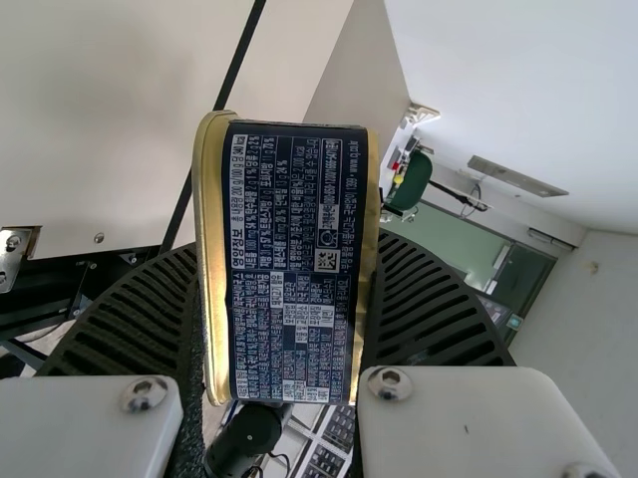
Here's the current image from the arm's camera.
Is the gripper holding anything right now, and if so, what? Yes, it is holding a rectangular metal can with a dark label and gold edges.
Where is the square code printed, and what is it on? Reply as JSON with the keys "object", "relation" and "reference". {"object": "square code", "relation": "on", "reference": "dark label of the can"}
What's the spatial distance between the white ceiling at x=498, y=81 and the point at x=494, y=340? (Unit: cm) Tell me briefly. Around 125.4 cm.
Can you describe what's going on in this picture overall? A rectangular can with gold edges and a dark printed label is seen up close between two black ribbed gripper fingers. Behind it is a tilted view of a room with a white ceiling, pale walls and a green chair. Part of a keyboard is visible at the bottom.
